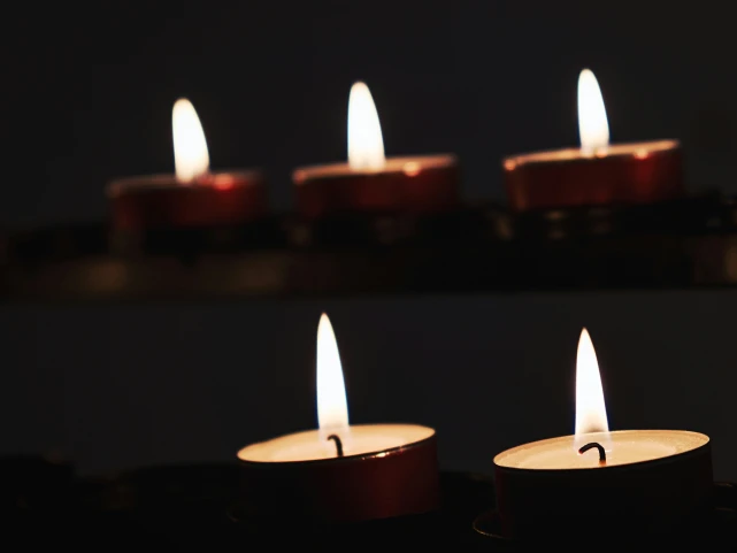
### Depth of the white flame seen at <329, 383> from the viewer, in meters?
About 0.399 meters from the camera.

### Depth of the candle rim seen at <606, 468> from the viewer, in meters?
About 0.318 meters from the camera.

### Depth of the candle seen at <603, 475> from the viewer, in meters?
About 0.318 meters from the camera.

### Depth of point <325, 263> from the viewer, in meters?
About 0.382 meters from the camera.

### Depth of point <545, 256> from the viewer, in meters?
About 0.359 meters from the camera.

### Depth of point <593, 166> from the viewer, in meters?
About 0.369 meters from the camera.

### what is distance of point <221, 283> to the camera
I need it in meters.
Close to 0.400 meters.

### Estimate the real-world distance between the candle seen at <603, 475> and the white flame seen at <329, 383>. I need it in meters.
Around 0.096 meters.

